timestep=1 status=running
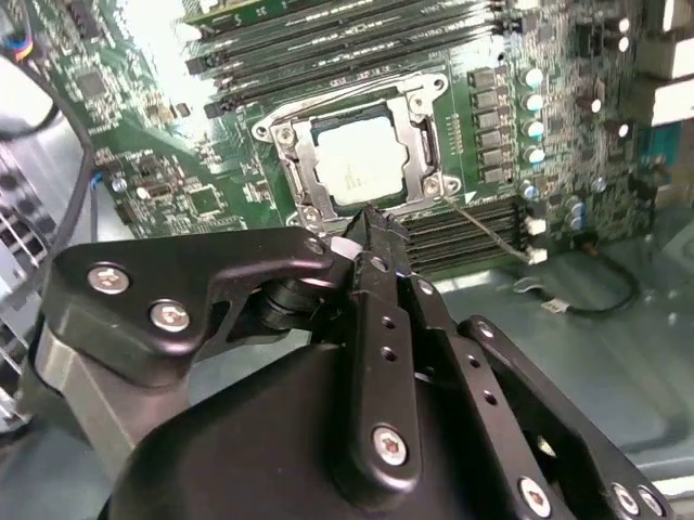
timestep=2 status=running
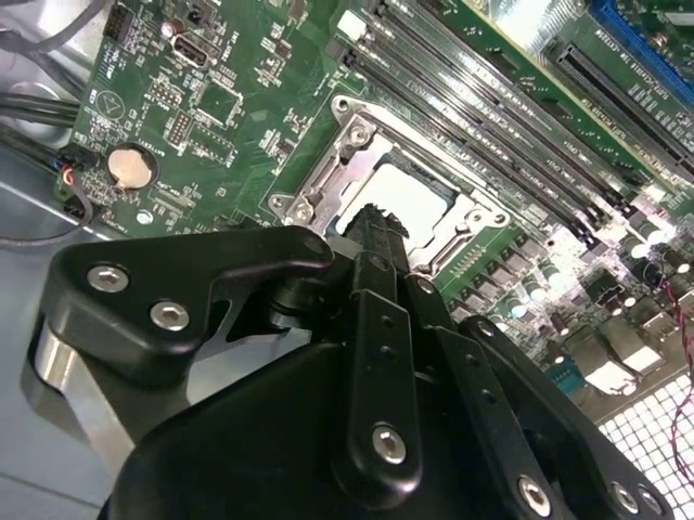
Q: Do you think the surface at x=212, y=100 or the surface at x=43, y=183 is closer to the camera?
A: the surface at x=212, y=100
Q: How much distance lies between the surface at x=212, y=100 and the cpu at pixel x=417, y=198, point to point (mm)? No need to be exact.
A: 101 millimeters
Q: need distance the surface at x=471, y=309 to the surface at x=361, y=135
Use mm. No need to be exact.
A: 117 millimeters
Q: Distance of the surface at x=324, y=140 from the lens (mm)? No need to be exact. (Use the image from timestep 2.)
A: 194 millimeters
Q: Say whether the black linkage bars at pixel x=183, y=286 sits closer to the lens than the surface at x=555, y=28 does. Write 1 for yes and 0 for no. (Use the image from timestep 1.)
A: 1
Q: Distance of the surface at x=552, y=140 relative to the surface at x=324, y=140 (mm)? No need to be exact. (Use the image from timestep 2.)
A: 100 millimeters
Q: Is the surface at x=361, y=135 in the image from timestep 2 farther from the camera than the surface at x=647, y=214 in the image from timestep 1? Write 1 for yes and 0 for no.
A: 0
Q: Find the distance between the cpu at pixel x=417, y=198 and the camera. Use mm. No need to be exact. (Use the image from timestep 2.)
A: 199 millimeters
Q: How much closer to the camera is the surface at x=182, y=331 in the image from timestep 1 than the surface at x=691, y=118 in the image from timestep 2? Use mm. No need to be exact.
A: 116 millimeters
